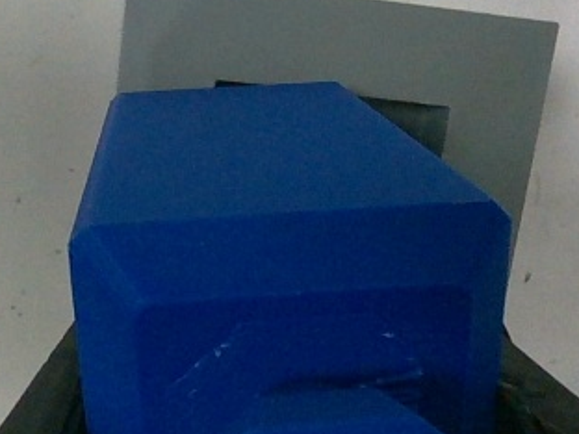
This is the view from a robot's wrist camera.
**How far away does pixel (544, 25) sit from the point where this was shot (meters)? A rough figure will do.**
About 0.17 m

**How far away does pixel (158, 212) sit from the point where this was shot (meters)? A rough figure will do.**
About 0.08 m

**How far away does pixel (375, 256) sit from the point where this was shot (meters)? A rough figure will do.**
About 0.08 m

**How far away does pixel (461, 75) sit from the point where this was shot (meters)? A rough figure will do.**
About 0.16 m

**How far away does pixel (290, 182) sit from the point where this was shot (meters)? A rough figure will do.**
About 0.09 m

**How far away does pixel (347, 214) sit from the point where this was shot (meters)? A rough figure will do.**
About 0.08 m

